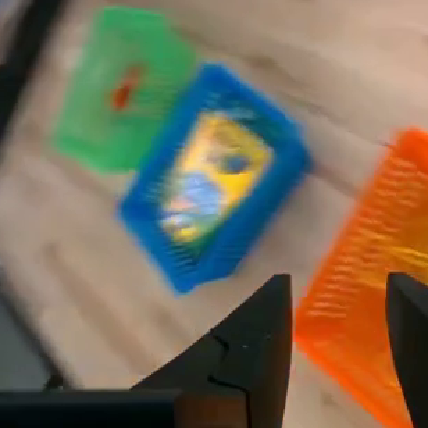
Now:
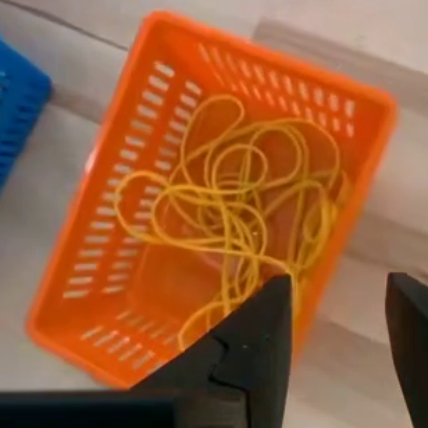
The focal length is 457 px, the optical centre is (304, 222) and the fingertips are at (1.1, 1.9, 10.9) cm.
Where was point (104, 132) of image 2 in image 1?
[355, 203]
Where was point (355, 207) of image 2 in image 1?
out of view
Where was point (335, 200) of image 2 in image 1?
out of view
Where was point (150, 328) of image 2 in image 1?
[359, 351]
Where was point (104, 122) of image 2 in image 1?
[354, 196]
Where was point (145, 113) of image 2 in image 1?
[384, 192]
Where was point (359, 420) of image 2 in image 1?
out of view
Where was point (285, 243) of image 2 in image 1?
out of view
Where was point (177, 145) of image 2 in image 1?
[404, 217]
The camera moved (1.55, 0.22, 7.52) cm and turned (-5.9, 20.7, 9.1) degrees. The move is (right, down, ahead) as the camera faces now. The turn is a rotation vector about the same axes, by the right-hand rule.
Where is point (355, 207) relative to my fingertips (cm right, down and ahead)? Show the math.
Match in image 1: out of view, so can't triangulate
Depth by eye ≈ 17.9 cm
Right of the camera = (x - centre x) × depth / focal length = (355 - 304) × 17.9 / 457 = 2.0 cm
Down from the camera = (y - centre y) × depth / focal length = (207 - 222) × 17.9 / 457 = -0.6 cm
Offset = (right, down, depth) - fingertips = (2.0, -0.6, 17.9) - (1.1, 1.9, 10.9) = (0.9, -2.5, 7.0) cm
Would the fingertips close on that exact spot? no
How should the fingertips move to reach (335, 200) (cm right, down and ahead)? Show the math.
Match in image 1: out of view, so can't triangulate
Depth by eye ≈ 22.3 cm
Right of the camera = (x - centre x) × depth / focal length = (335 - 304) × 22.3 / 457 = 1.5 cm
Down from the camera = (y - centre y) × depth / focal length = (200 - 222) × 22.3 / 457 = -1.1 cm
Offset = (right, down, depth) - fingertips = (1.5, -1.1, 22.3) - (1.1, 1.9, 10.9) = (0.4, -3.0, 11.4) cm
Would the fingertips close on that exact spot? no
